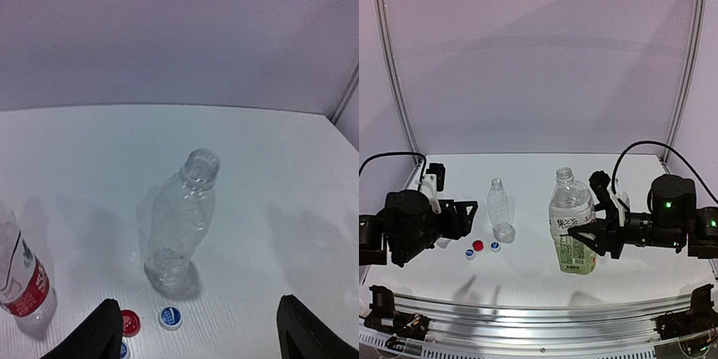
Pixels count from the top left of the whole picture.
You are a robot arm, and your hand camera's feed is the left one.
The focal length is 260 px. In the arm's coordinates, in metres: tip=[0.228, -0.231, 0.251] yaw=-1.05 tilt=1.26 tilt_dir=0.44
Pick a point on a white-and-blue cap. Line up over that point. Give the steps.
White-and-blue cap: pixel (170, 318)
Spot straight below the gripper: (143, 356)
Error right in the picture ≈ 0.030 m
Error up in the picture ≈ 0.052 m
Picture right, in the arm's axes = (cos(yaw), sin(yaw)) = (cos(-1.05), sin(-1.05)) = (0.498, -0.867)
Picture up, in the arm's axes = (-sin(yaw), cos(yaw)) = (0.867, 0.498)
Move = error right × picture right + error up × picture up = 0.030 × (0.498, -0.867) + 0.052 × (0.867, 0.498) = (0.060, 0.000) m
Target = tip + move = (0.228, -0.231) + (0.060, 0.000) = (0.288, -0.231) m
Length of the move = √(0.060² + 0.000²) = 0.060 m
Lined up before moving (within 0.02 m)? 0.060 ≥ 0.02, so no
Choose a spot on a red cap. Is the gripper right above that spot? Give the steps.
Red cap: pixel (130, 322)
Spot straight below the gripper: (143, 356)
Error right in the picture ≈ -0.019 m
Error up in the picture ≈ 0.042 m
Picture right, in the arm's axes = (cos(yaw), sin(yaw)) = (cos(-1.05), sin(-1.05)) = (0.498, -0.867)
Picture up, in the arm's axes = (-sin(yaw), cos(yaw)) = (0.867, 0.498)
Move = error right × picture right + error up × picture up = -0.019 × (0.498, -0.867) + 0.042 × (0.867, 0.498) = (0.027, 0.037) m
Target = tip + move = (0.228, -0.231) + (0.027, 0.037) = (0.255, -0.194) m
Length of the move = √(0.027² + 0.037²) = 0.046 m
Lined up (within 0.02 m)? 0.046 ≥ 0.02, so no
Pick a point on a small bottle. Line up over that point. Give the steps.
Small bottle: pixel (2, 258)
Spot straight below the gripper: (143, 356)
Error right in the picture ≈ -0.143 m
Error up in the picture ≈ 0.045 m
Picture right, in the arm's axes = (cos(yaw), sin(yaw)) = (cos(-1.05), sin(-1.05)) = (0.498, -0.867)
Picture up, in the arm's axes = (-sin(yaw), cos(yaw)) = (0.867, 0.498)
Move = error right × picture right + error up × picture up = -0.143 × (0.498, -0.867) + 0.045 × (0.867, 0.498) = (-0.032, 0.146) m
Target = tip + move = (0.228, -0.231) + (-0.032, 0.146) = (0.196, -0.085) m
Length of the move = √((-0.032)² + 0.146²) = 0.149 m
Lined up before moving (within 0.02 m)? 0.149 ≥ 0.02, so no
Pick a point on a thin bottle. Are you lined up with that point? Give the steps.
Thin bottle: pixel (180, 224)
Spot straight below the gripper: (143, 356)
Error right in the picture ≈ 0.014 m
Error up in the picture ≈ 0.109 m
Picture right, in the arm's axes = (cos(yaw), sin(yaw)) = (cos(-1.05), sin(-1.05)) = (0.498, -0.867)
Picture up, in the arm's axes = (-sin(yaw), cos(yaw)) = (0.867, 0.498)
Move = error right × picture right + error up × picture up = 0.014 × (0.498, -0.867) + 0.109 × (0.867, 0.498) = (0.101, 0.042) m
Target = tip + move = (0.228, -0.231) + (0.101, 0.042) = (0.329, -0.189) m
Length of the move = √(0.101² + 0.042²) = 0.109 m
Lined up (within 0.02 m)? 0.109 ≥ 0.02, so no
